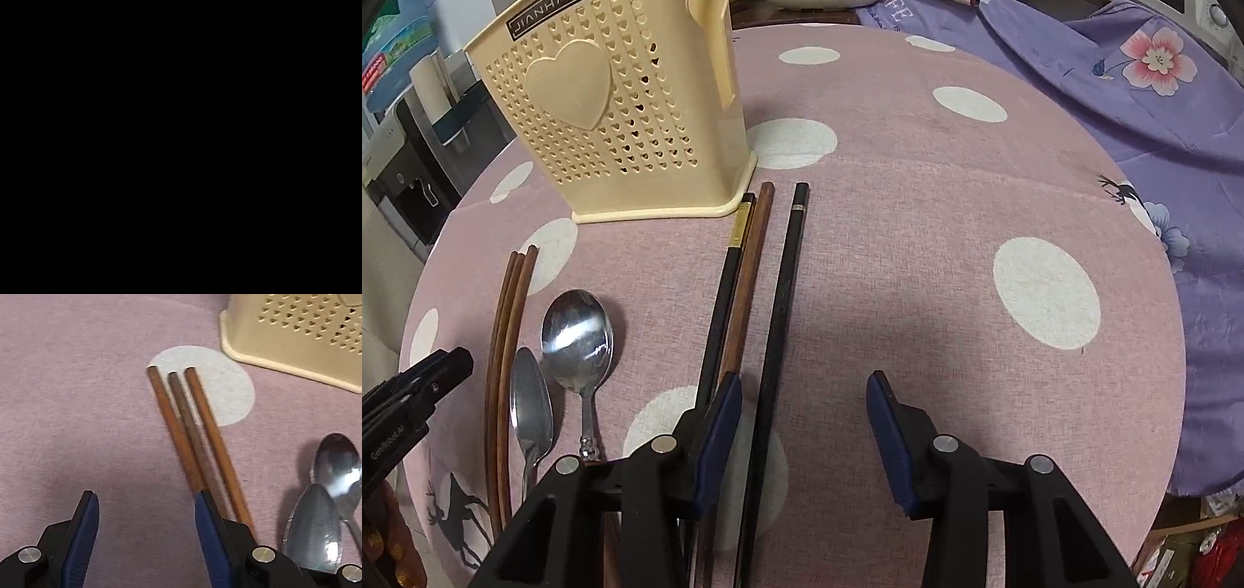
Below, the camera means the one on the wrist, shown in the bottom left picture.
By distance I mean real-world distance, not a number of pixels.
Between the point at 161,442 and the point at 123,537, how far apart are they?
0.181ft

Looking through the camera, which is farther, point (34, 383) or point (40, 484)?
point (34, 383)

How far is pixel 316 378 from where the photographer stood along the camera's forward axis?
0.219 meters

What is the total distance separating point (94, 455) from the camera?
152 millimetres

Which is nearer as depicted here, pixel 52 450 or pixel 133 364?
pixel 52 450

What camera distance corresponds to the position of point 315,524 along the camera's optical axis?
133mm

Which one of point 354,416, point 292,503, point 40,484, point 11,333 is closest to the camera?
point 40,484

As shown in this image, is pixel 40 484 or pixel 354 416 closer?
pixel 40 484

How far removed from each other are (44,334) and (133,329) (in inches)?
2.57

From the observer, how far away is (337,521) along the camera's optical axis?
0.444 feet

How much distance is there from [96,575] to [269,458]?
0.112 meters

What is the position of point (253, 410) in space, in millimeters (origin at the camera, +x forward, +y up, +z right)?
(191, 19, 46)

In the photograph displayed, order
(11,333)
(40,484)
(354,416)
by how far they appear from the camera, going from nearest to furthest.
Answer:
1. (40,484)
2. (11,333)
3. (354,416)

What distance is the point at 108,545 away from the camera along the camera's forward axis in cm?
13.0

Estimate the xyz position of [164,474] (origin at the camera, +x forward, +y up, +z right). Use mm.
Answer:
(155, -17, -8)

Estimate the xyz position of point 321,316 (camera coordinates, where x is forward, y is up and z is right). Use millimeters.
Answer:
(175, 79, 94)

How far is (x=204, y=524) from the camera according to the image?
100 millimetres

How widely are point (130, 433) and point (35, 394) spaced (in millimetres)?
62

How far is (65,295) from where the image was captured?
22.1 centimetres

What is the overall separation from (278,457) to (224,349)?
0.089 m

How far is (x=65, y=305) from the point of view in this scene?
0.214 meters

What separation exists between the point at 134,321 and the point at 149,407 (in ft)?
0.270

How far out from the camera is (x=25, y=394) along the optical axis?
162mm
